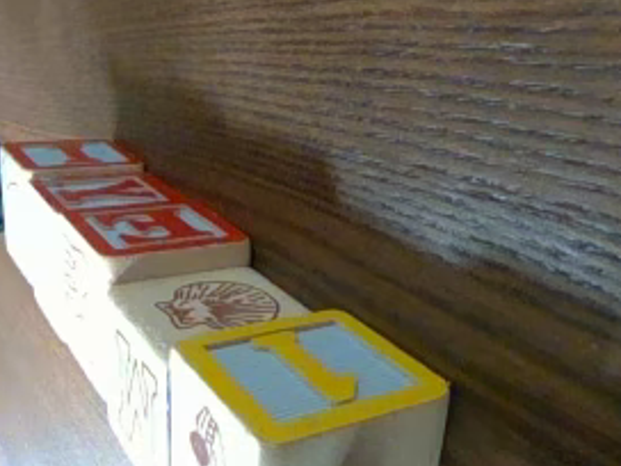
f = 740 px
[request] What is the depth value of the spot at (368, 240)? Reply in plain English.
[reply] The distance between the lens and the spot at (368, 240) is 11.4 centimetres.
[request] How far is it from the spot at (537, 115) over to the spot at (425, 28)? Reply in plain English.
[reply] As the crow flies, the spot at (537, 115) to the spot at (425, 28) is 2.2 centimetres.
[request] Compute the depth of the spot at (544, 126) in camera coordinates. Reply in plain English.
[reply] From where the picture was taken, the spot at (544, 126) is about 8.2 centimetres away.
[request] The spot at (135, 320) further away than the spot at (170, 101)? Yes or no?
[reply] No.
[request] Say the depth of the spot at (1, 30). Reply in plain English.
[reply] The spot at (1, 30) sits 33.6 centimetres from the camera.
